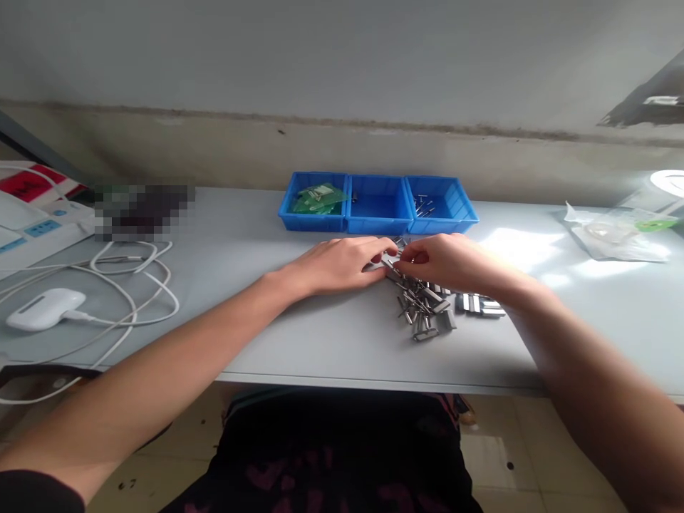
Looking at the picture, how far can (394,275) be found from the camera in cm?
30.7

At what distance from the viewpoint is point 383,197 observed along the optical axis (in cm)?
41.0

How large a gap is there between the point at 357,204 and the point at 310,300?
24.5 centimetres

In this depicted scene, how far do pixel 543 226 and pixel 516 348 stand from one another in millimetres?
418

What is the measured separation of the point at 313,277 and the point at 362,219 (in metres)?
0.14

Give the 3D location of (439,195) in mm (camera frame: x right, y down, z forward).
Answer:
(186, -155, 422)

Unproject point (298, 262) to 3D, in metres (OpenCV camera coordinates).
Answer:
(-0.051, 0.009, 0.265)

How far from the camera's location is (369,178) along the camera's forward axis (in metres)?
0.40

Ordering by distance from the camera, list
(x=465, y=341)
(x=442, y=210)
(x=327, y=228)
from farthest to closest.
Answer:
(x=442, y=210), (x=327, y=228), (x=465, y=341)

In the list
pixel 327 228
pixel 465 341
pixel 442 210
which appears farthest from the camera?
pixel 442 210

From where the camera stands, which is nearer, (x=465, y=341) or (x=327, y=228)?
(x=465, y=341)

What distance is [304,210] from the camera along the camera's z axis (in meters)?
0.34

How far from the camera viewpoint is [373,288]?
11.66 inches

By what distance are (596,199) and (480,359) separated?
0.54 meters

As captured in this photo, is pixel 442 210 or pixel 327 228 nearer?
pixel 327 228

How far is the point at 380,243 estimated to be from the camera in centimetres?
26.2

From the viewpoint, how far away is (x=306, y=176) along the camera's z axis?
395mm

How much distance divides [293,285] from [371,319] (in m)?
0.11

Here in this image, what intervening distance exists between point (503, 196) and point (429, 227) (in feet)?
0.91

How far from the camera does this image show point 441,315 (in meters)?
0.27

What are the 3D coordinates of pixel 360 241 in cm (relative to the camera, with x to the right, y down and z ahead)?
(2.2, -2.3, 26.2)

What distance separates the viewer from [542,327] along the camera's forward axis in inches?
7.47
